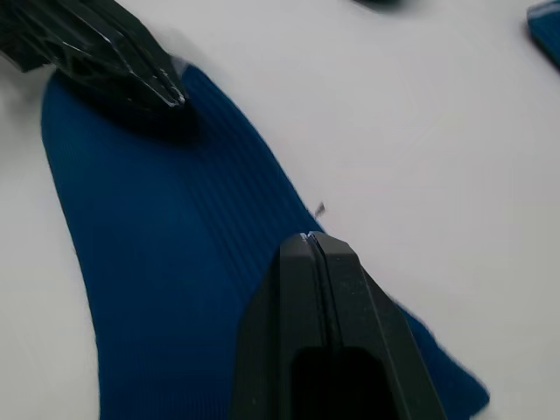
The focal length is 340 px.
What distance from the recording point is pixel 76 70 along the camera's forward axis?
0.412 ft

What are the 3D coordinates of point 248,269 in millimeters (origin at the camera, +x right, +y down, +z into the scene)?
(-10, 19, 109)

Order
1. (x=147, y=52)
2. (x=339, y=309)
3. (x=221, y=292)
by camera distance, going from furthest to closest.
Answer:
(x=147, y=52)
(x=221, y=292)
(x=339, y=309)

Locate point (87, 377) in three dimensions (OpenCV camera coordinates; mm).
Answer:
(-53, 47, 93)

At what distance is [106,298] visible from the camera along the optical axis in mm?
103

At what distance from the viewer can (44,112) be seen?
14.1 cm

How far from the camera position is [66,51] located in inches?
4.81

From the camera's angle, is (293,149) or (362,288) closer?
(362,288)

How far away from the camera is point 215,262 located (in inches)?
4.30

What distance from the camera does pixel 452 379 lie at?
0.10 metres

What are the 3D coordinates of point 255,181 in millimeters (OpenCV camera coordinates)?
(-9, -10, 129)

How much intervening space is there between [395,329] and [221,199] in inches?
3.14

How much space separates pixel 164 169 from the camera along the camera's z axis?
0.422 feet

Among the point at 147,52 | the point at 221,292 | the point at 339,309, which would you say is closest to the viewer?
the point at 339,309

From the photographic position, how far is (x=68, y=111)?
0.14 meters

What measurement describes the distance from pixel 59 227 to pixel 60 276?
19 millimetres

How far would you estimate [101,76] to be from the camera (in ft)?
0.41

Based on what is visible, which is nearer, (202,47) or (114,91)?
(114,91)

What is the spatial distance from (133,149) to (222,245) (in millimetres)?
54

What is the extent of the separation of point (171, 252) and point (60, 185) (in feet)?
0.17

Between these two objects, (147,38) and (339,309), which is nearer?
(339,309)

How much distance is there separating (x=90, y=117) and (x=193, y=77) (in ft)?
0.17

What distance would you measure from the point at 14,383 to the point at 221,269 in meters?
0.06
